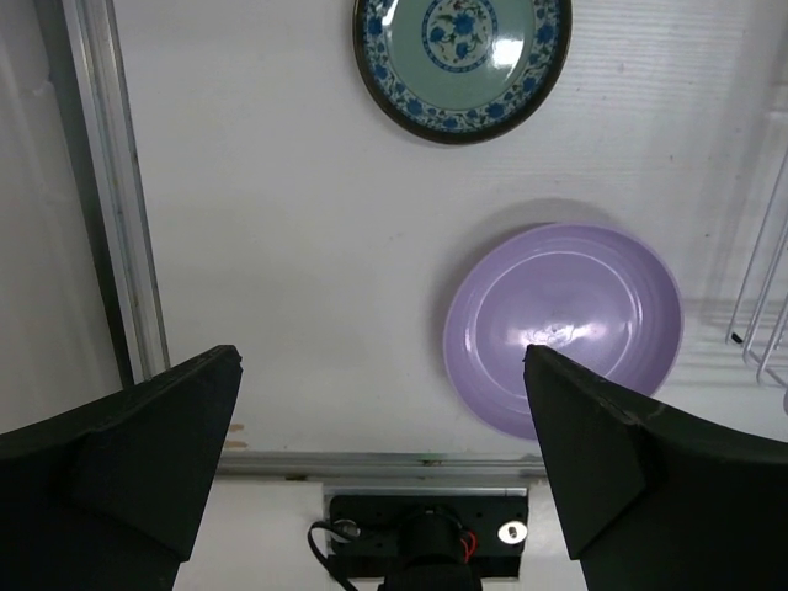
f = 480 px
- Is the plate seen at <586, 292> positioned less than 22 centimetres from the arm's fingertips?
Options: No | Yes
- No
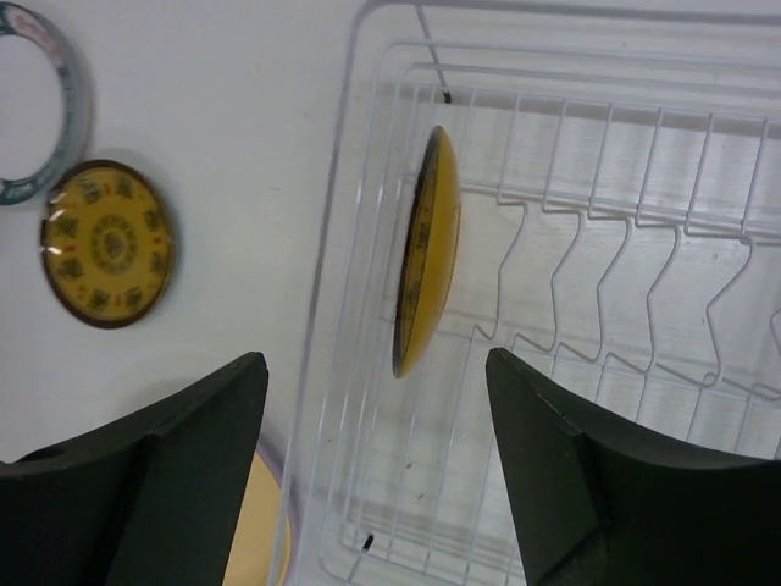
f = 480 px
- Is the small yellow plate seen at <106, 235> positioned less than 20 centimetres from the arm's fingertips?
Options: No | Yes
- No
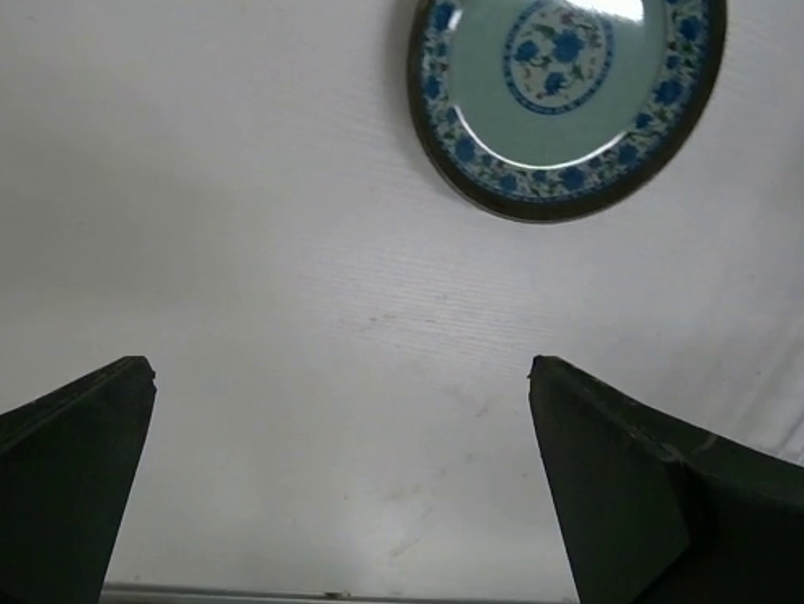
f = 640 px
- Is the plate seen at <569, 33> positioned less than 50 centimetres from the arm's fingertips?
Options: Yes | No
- Yes
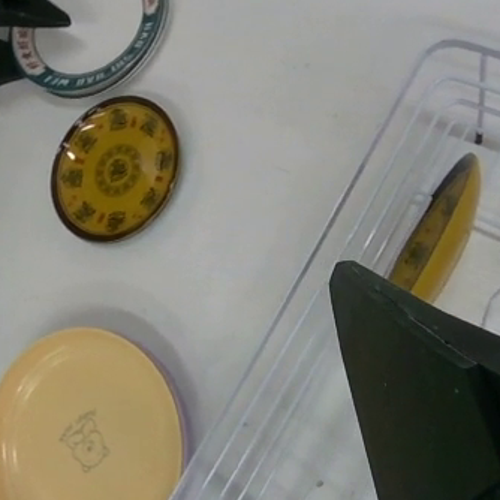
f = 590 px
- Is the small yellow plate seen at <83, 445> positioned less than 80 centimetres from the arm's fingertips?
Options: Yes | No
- Yes
